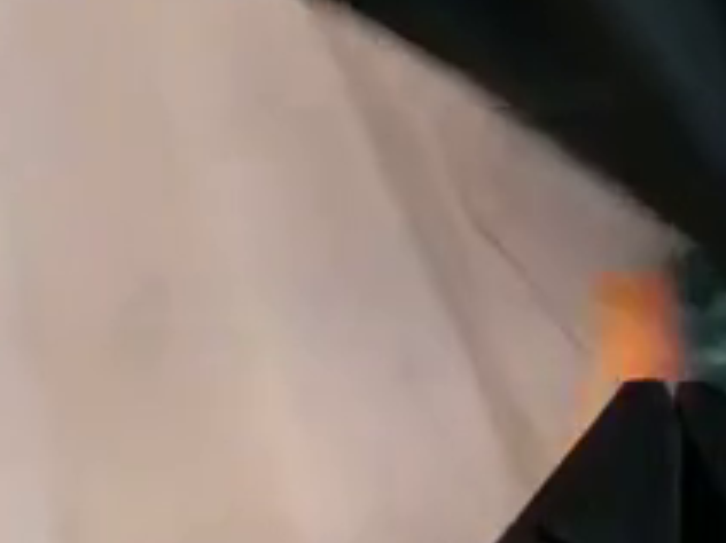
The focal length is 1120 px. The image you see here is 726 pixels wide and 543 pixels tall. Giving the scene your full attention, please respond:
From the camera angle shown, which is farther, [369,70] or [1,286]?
[1,286]

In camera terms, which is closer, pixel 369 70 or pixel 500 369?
pixel 500 369

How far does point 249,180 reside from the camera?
209 mm

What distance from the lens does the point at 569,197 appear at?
166 millimetres

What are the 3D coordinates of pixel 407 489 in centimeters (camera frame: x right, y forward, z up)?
(0.7, 17.1, -3.3)

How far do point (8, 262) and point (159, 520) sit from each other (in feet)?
0.240

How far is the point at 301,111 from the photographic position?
205 mm

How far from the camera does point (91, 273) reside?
0.228m

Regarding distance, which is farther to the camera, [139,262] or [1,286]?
[1,286]

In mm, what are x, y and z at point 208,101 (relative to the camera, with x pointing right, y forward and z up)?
(-28, 221, 33)

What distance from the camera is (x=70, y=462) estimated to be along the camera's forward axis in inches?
8.56

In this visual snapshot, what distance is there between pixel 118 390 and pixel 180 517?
0.030m

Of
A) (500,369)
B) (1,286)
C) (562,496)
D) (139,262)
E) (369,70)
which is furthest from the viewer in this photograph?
(1,286)

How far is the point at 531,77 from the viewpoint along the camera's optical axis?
0.130m

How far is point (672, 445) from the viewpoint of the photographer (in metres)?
0.086

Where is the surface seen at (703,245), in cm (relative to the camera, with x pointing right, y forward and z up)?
(4.5, 14.2, 0.3)

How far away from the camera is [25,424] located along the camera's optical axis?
8.96 inches

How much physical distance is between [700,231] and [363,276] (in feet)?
0.211

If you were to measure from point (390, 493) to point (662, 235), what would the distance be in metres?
0.057

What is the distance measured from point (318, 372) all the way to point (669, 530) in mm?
119

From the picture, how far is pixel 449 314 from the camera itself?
174 millimetres

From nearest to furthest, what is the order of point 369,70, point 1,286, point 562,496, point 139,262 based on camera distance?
point 562,496 < point 369,70 < point 139,262 < point 1,286

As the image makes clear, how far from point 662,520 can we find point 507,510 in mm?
89
